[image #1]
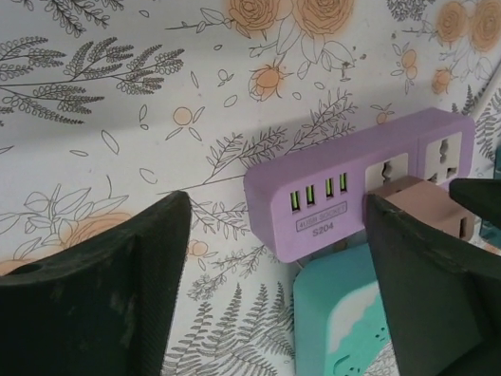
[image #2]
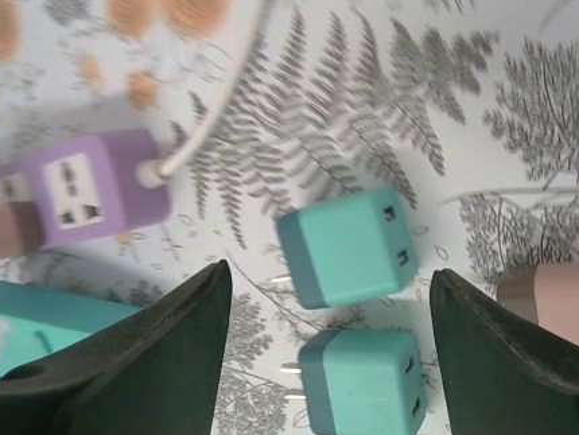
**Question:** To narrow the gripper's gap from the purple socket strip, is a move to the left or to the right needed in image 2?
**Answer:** left

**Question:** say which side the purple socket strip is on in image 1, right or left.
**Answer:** right

